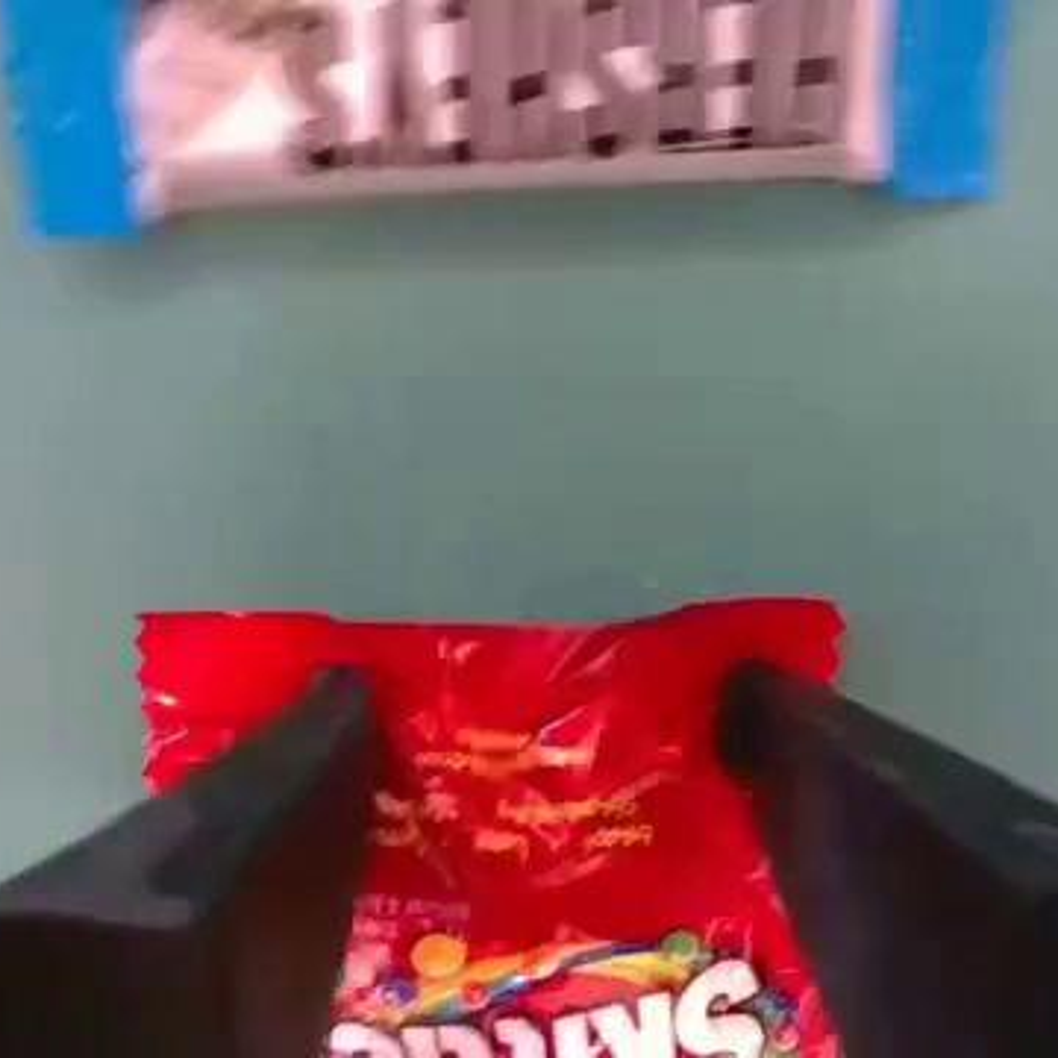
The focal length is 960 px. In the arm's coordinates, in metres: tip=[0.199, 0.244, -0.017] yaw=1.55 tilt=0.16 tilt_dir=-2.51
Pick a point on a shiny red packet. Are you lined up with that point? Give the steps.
Shiny red packet: at (501, 794)
Where the gripper would land: (566, 703)
Offset right in the image ≈ -0.006 m
Offset up in the image ≈ -0.001 m
Image right, in the arm's axes = (cos(yaw), sin(yaw)) = (cos(1.55), sin(1.55)) = (0.021, 1.000)
Image up, in the arm's axes = (-sin(yaw), cos(yaw)) = (-1.000, 0.021)
Move = offset right · image right + offset up · image up = -0.006 · (0.021, 1.000) + (-0.001) · (-1.000, 0.021) = (0.001, -0.006) m
Target = tip + move = (0.199, 0.244) + (0.001, -0.006) = (0.200, 0.238) m
Distance to move = √(0.001² + (-0.006)²) = 0.006 m
Lined up (within 0.02 m)? 0.006 < 0.02, so yes
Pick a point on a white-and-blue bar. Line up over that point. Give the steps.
White-and-blue bar: at (471, 104)
Where the gripper would land: (566, 703)
Offset right in the image ≈ -0.008 m
Offset up in the image ≈ 0.062 m
Image right, in the arm's axes = (cos(yaw), sin(yaw)) = (cos(1.55), sin(1.55)) = (0.021, 1.000)
Image up, in the arm's axes = (-sin(yaw), cos(yaw)) = (-1.000, 0.021)
Move = offset right · image right + offset up · image up = -0.008 · (0.021, 1.000) + 0.062 · (-1.000, 0.021) = (-0.062, -0.007) m
Target = tip + move = (0.199, 0.244) + (-0.062, -0.007) = (0.137, 0.237) m
Distance to move = √((-0.062)² + (-0.007)²) = 0.062 m
Lined up already (within 0.02 m)? 0.062 ≥ 0.02, so no
